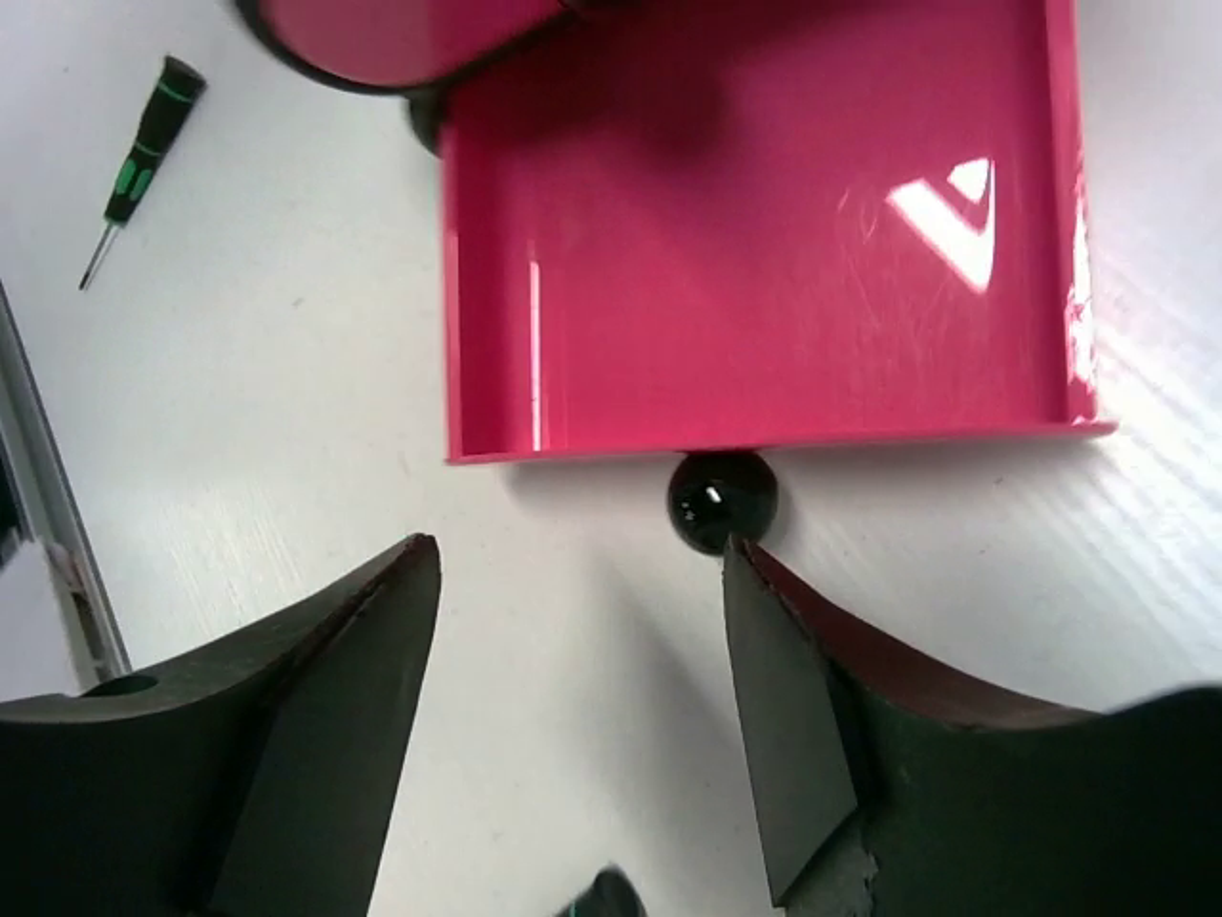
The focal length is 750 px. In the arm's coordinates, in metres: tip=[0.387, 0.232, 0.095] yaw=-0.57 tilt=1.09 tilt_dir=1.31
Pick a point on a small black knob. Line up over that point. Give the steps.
Small black knob: at (722, 495)
Where the gripper would land: (702, 555)
Error right in the image ≈ 0.007 m
Error up in the image ≈ 0.015 m
Image right, in the arm's axes = (cos(yaw), sin(yaw)) = (cos(-0.57), sin(-0.57)) = (0.842, -0.540)
Image up, in the arm's axes = (-sin(yaw), cos(yaw)) = (0.540, 0.842)
Move = error right × image right + error up × image up = 0.007 × (0.842, -0.540) + 0.015 × (0.540, 0.842) = (0.014, 0.009) m
New position = tip + move = (0.387, 0.232) + (0.014, 0.009) = (0.401, 0.241) m
Length of the move = √(0.014² + 0.009²) = 0.017 m
Lined up already (within 0.02 m)? 0.017 < 0.02, so yes
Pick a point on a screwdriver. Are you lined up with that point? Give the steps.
Screwdriver: at (176, 90)
Where the gripper would land: (702, 555)
Error right in the image ≈ -0.296 m
Error up in the image ≈ 0.238 m
Image right, in the arm's axes = (cos(yaw), sin(yaw)) = (cos(-0.57), sin(-0.57)) = (0.842, -0.540)
Image up, in the arm's axes = (-sin(yaw), cos(yaw)) = (0.540, 0.842)
Move = error right × image right + error up × image up = -0.296 × (0.842, -0.540) + 0.238 × (0.540, 0.842) = (-0.121, 0.360) m
New position = tip + move = (0.387, 0.232) + (-0.121, 0.360) = (0.266, 0.592) m
Length of the move = √((-0.121)² + 0.360²) = 0.380 m
Lined up (within 0.02 m)? 0.380 ≥ 0.02, so no
